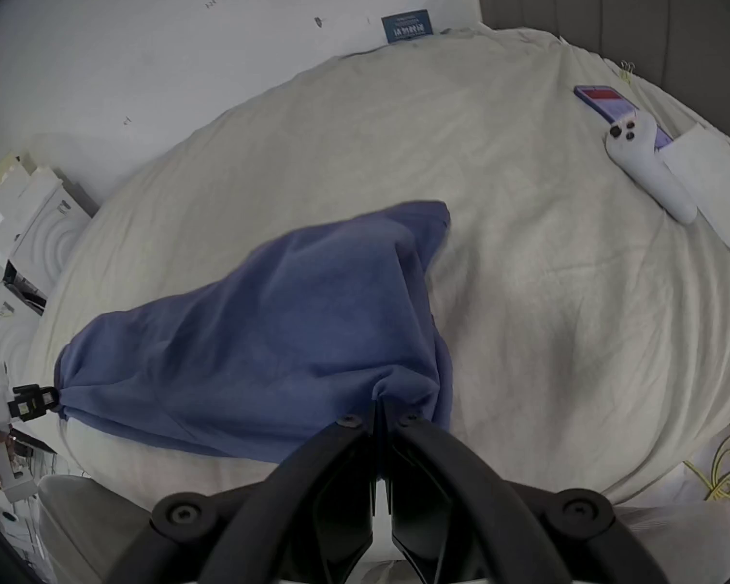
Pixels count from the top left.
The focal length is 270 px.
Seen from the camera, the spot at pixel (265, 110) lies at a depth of 22 inches.
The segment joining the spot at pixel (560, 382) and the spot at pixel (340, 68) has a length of 32 inches.
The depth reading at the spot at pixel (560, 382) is 5 inches.
